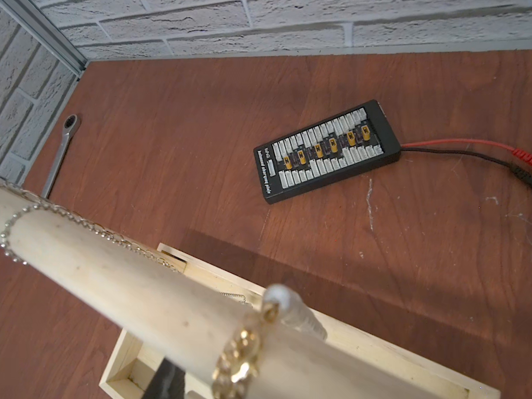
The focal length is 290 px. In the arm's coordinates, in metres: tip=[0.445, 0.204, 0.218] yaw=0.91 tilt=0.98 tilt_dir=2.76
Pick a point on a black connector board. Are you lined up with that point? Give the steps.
Black connector board: pixel (350, 143)
Where the gripper would land if lowered straight down: (313, 356)
Offset right in the picture ≈ 0.065 m
Offset up in the picture ≈ 0.189 m
Picture right, in the arm's axes = (cos(yaw), sin(yaw)) = (cos(0.91), sin(0.91)) = (0.614, 0.790)
Picture up, in the arm's axes = (-sin(yaw), cos(yaw)) = (-0.790, 0.614)
Move = offset right · picture right + offset up · picture up = 0.065 · (0.614, 0.790) + 0.189 · (-0.790, 0.614) = (-0.109, 0.167) m
Goal = tip + move = (0.445, 0.204) + (-0.109, 0.167) = (0.336, 0.371) m
Length of the move = √((-0.109)² + 0.167²) = 0.199 m
Lined up (within 0.02 m)? 0.199 ≥ 0.02, so no
